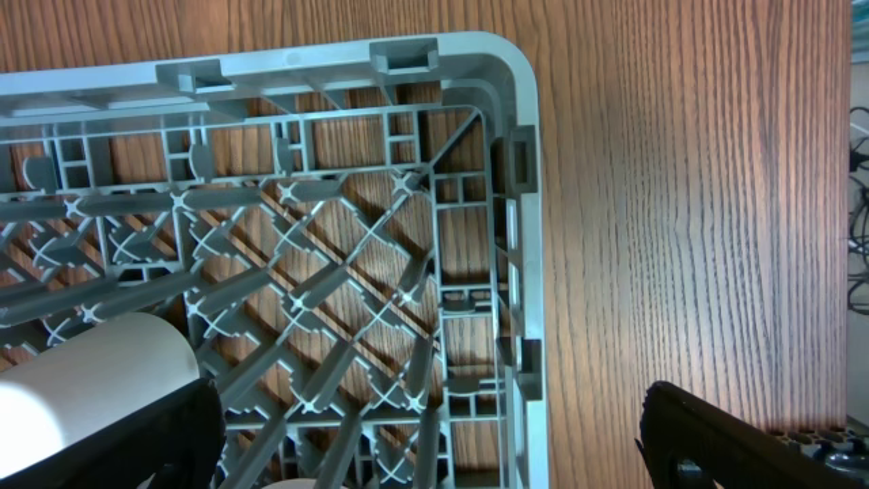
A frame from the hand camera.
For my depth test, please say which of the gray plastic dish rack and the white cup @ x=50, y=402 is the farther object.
gray plastic dish rack
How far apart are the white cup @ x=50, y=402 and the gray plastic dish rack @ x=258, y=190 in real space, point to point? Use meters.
0.155
